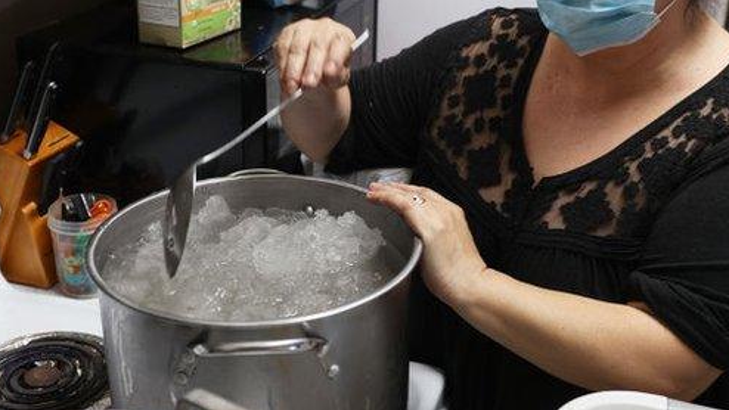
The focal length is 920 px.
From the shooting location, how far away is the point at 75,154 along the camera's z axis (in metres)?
1.36

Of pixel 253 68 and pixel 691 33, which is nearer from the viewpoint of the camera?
pixel 691 33

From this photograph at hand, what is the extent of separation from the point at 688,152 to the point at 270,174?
45 cm

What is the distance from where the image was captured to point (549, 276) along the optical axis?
3.45 feet

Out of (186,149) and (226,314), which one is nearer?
(226,314)

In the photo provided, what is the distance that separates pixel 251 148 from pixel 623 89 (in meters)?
0.54

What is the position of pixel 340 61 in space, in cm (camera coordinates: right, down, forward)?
(-3, -18, 118)

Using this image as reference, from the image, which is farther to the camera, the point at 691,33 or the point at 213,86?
the point at 213,86

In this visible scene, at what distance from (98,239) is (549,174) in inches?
20.9

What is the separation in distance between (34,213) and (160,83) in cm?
25

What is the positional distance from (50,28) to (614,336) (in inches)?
38.2

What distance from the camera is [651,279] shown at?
947 millimetres

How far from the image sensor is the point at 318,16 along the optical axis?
5.16 ft

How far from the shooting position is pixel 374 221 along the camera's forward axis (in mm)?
960

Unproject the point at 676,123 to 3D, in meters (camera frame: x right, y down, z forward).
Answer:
(0.35, -0.09, 1.02)

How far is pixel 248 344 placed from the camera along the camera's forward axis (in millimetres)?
684

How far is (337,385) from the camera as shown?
752 mm

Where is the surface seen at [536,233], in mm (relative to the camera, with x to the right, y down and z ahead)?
(199, 33, 1065)

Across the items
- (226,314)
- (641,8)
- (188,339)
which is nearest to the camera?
(188,339)

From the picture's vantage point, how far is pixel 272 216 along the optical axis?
1.00 metres

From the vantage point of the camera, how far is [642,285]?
3.12ft

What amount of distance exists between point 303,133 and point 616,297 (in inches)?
19.5

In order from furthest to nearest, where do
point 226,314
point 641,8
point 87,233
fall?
point 87,233, point 641,8, point 226,314
